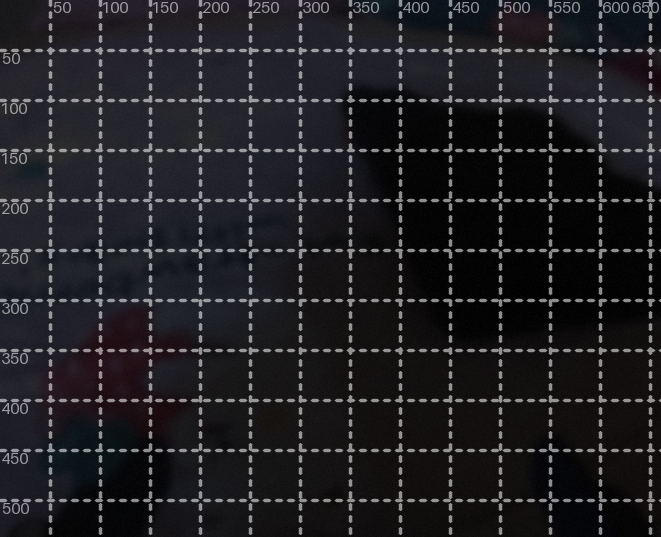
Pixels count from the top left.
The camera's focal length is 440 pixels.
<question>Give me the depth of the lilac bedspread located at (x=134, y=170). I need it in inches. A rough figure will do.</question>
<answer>13 inches.</answer>
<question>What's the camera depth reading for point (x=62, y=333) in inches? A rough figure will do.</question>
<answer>8 inches.</answer>
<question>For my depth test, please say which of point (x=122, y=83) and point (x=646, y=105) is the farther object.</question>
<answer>Point (x=646, y=105).</answer>
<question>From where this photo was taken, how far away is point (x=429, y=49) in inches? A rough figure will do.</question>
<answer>24 inches.</answer>
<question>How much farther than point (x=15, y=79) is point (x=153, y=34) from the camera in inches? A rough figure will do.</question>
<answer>4 inches.</answer>
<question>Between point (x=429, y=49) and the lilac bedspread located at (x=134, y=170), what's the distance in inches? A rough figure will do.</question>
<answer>19 inches.</answer>
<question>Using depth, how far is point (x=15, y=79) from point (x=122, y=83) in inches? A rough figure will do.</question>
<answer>8 inches.</answer>
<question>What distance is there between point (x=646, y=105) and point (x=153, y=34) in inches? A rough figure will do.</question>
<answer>32 inches.</answer>
